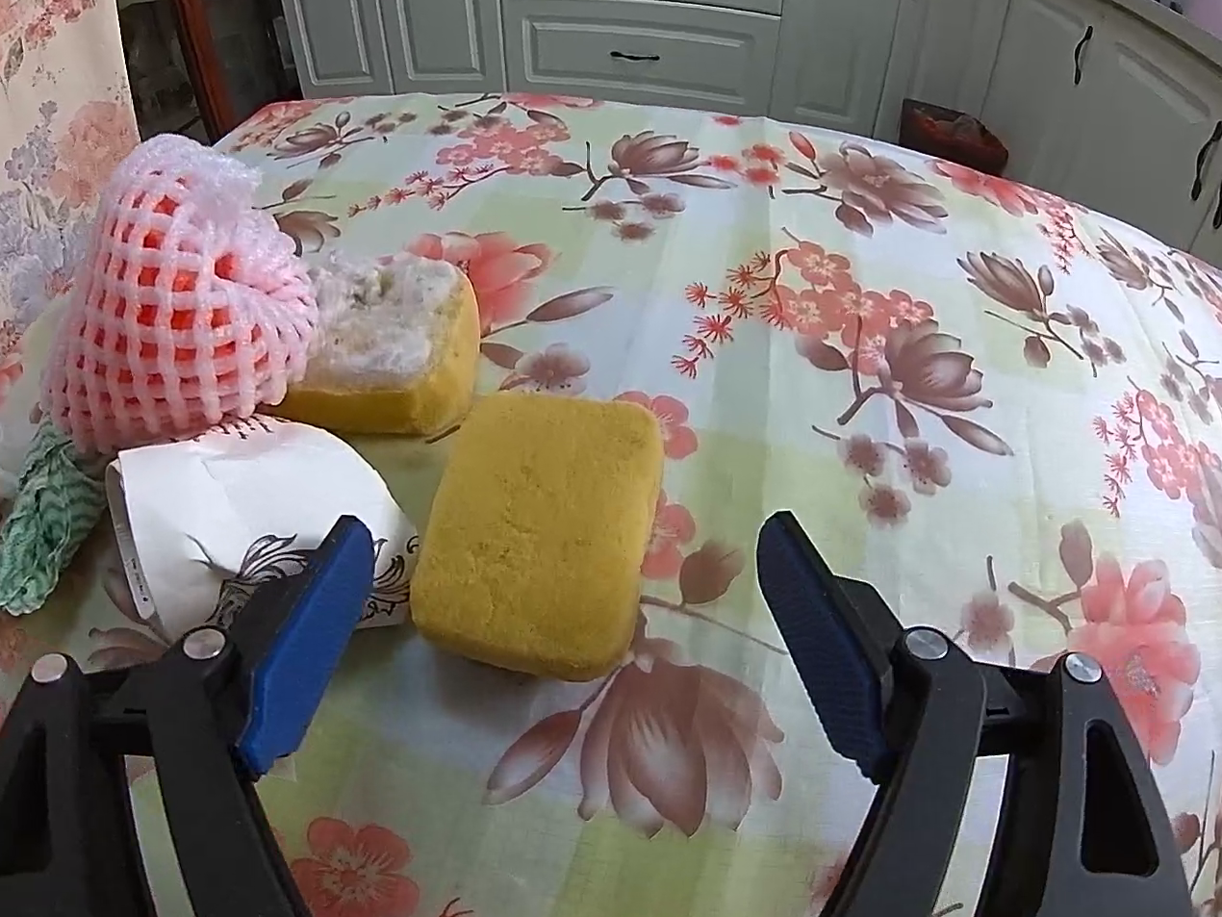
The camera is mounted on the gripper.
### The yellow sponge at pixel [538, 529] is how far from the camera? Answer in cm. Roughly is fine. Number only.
12

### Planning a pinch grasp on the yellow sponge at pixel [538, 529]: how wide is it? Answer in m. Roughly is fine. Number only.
0.05

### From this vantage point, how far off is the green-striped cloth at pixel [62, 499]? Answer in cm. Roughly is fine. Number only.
14

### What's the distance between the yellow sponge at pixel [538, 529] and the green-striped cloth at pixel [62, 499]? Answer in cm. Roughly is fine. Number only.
16

